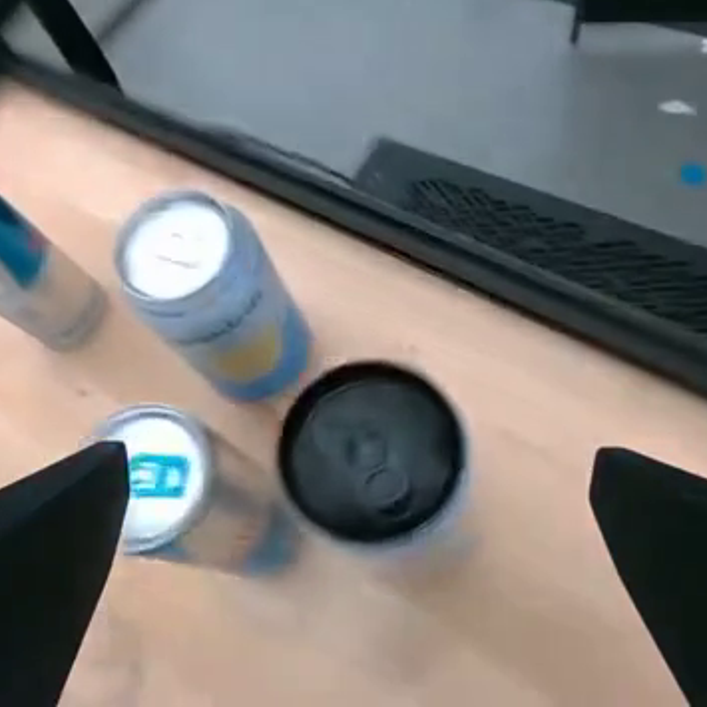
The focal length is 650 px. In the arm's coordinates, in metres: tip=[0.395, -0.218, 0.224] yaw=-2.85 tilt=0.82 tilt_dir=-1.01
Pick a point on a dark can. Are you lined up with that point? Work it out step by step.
Dark can: at (373, 449)
Going straight down, the gripper lands at: (419, 528)
Offset right in the picture ≈ -0.012 m
Offset up in the picture ≈ 0.023 m
Picture right, in the arm's axes = (cos(yaw), sin(yaw)) = (cos(-2.85), sin(-2.85)) = (-0.958, -0.287)
Picture up, in the arm's axes = (-sin(yaw), cos(yaw)) = (0.287, -0.958)
Move = offset right · picture right + offset up · picture up = -0.012 · (-0.958, -0.287) + 0.023 · (0.287, -0.958) = (0.018, -0.019) m
Target = tip + move = (0.395, -0.218) + (0.018, -0.019) = (0.413, -0.237) m
Distance to move = √(0.018² + (-0.019)²) = 0.026 m
Lined up (within 0.02 m)? 0.026 ≥ 0.02, so no
